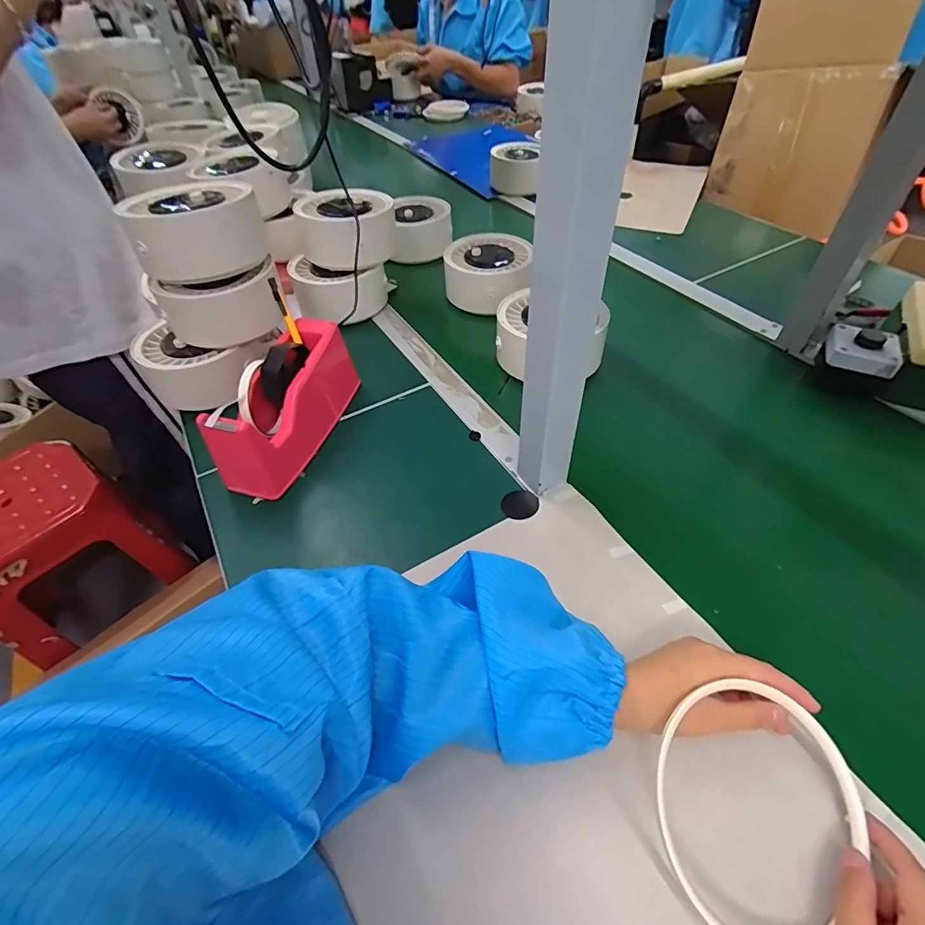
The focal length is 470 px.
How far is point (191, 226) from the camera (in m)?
0.485
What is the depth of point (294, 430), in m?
0.496
